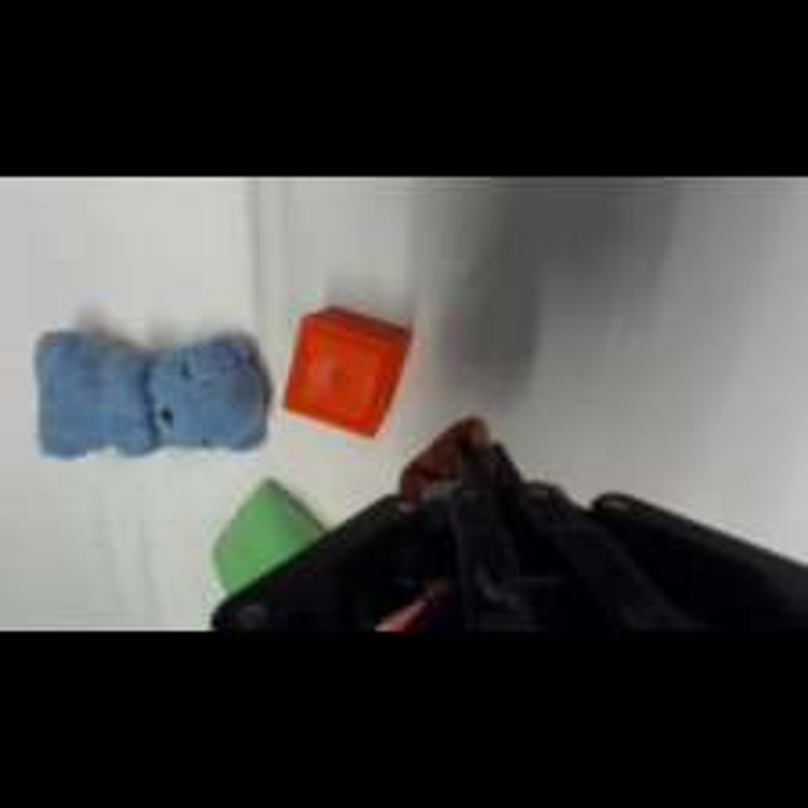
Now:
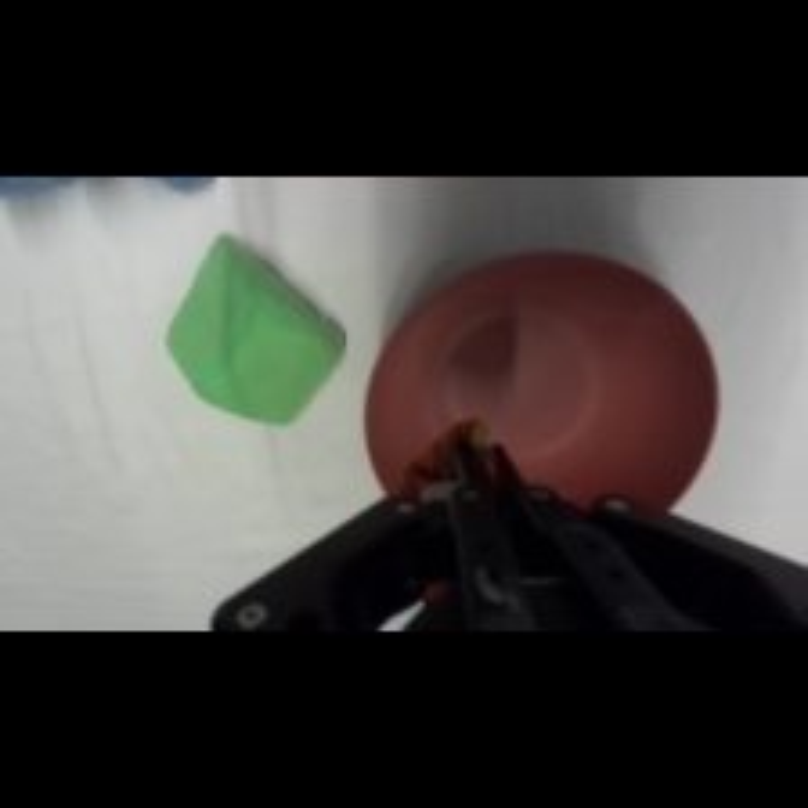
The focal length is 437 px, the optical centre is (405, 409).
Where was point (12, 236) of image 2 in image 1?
[98, 453]
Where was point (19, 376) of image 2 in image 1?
[85, 550]
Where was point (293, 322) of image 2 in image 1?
hidden
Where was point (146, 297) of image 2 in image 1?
[199, 511]
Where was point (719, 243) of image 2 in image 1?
hidden
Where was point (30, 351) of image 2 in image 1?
[97, 534]
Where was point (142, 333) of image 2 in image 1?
[192, 536]
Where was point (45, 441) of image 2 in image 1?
[97, 600]
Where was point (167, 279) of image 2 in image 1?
[218, 502]
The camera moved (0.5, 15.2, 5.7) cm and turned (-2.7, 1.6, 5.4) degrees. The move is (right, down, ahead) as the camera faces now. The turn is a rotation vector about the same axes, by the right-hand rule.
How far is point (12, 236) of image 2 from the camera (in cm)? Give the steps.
In image 1: (98, 453)
Lens distortion: small
Corrected for the turn = (98, 453) rotated by (2.7, -1.6, -5.4) degrees = (86, 463)
Parallax in y = 463 - 236 = 227 px
Pixels from centre = 463 - 409 = 54 px
Depth = (focal length * move down - pixels from centre * move ahead) / parallax = (437 * 15.2 - 54 * 5.7) / 227 = (6642.4 - 307.8) / 227 = 6334.6 / 227 = 27.9 cm
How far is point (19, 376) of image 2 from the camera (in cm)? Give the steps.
In image 1: (85, 550)
Lens distortion: small
Corrected for the turn = (85, 550) rotated by (2.7, -1.6, -5.4) degrees = (85, 560)
Parallax in y = 560 - 376 = 184 px
Pixels from centre = 560 - 409 = 151 px
Depth = (focal length * move down - pixels from centre * move ahead) / parallax = (437 * 15.2 - 151 * 5.7) / 184 = (6642.4 - 860.7) / 184 = 5781.7 / 184 = 31.4 cm
